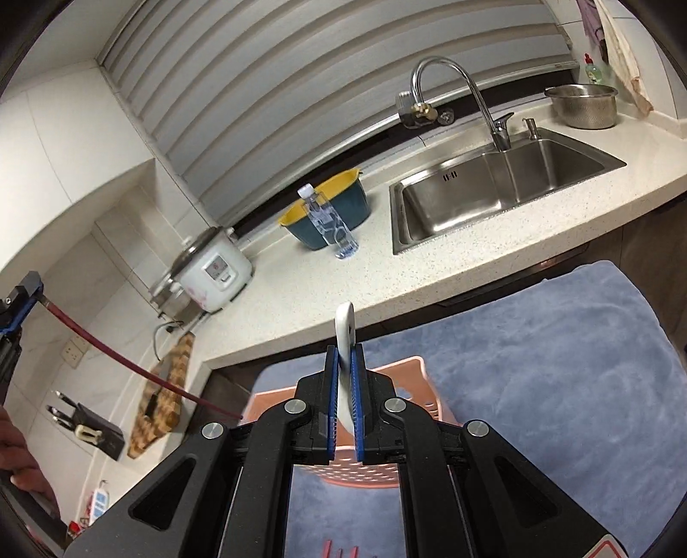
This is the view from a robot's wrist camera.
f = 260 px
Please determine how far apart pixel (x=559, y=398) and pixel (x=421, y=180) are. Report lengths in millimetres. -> ~706 mm.
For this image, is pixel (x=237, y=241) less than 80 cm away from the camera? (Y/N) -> N.
